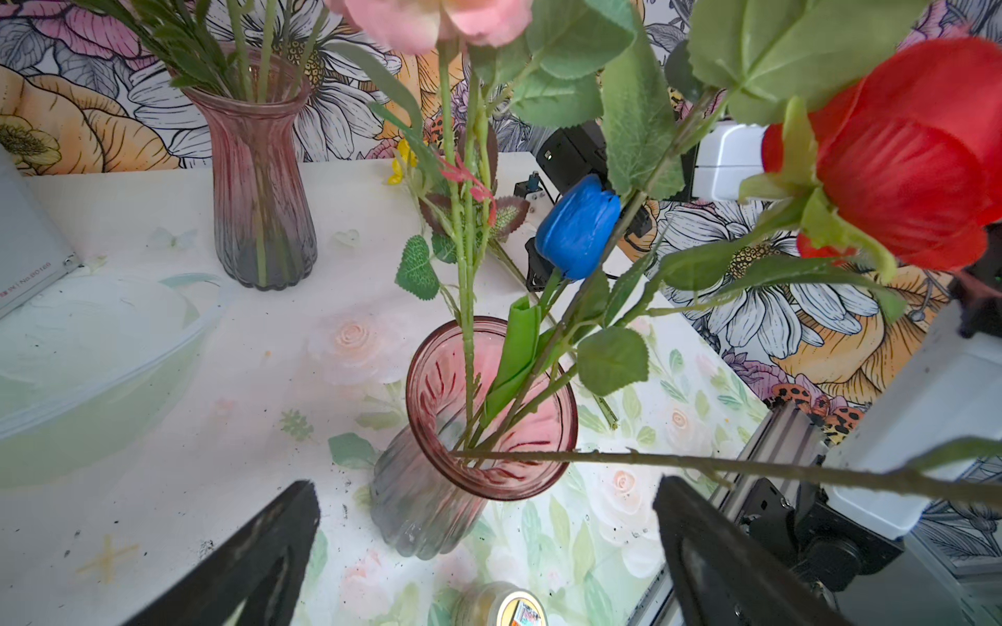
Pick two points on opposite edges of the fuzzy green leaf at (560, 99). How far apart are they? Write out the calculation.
Real span: about 3.6 cm
Endpoints: (513, 96), (601, 103)
Apparent span = sqrt((601 - 513)^2 + (103 - 96)^2) = 88 px
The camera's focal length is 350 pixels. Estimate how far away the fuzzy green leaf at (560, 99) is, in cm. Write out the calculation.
Distance from the camera = focal length * real span / apparent span = 350 * 3.6 / 88 = 14.3 cm
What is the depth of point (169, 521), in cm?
27.5
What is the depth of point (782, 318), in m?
0.616
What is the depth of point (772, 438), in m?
0.558
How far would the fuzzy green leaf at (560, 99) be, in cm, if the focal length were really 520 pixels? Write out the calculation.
Distance from the camera = focal length * real span / apparent span = 520 * 3.6 / 88 = 21.3 cm
